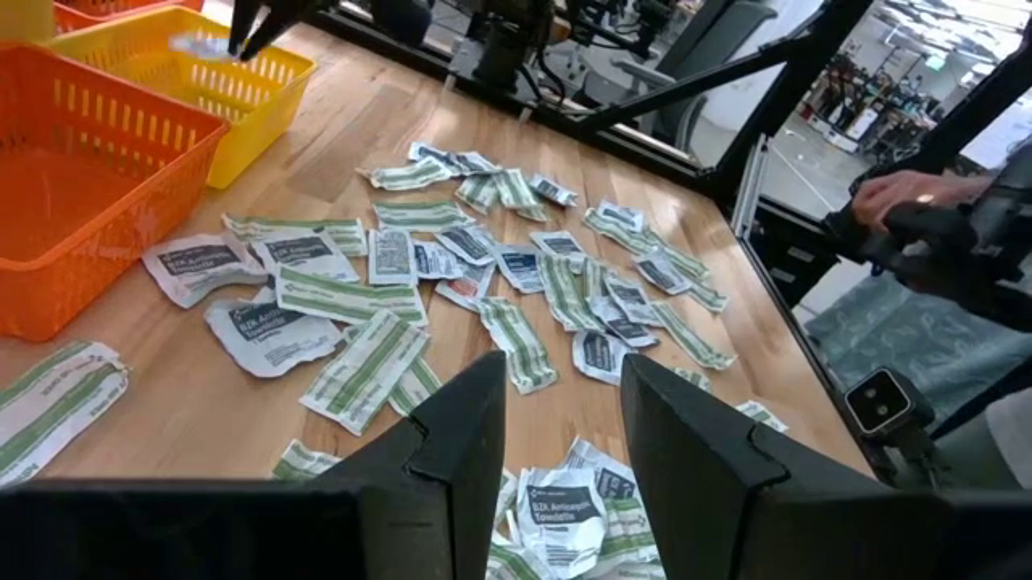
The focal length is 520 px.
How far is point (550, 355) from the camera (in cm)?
35.8
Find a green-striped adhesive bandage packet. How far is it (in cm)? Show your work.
Pixel: (345, 395)
Edge pixels: (342, 352), (392, 389)
Size in the image = sqrt((392 - 342)^2 + (389 - 352)^2) = 62 px
True size: about 3.4 cm
Depth = focal length * true size / size in the image = 520 * 3.4 / 62 = 28.5 cm
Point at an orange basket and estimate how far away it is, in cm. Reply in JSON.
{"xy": [105, 145], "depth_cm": 31.0}
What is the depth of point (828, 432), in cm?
42.2
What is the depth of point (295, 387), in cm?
26.1
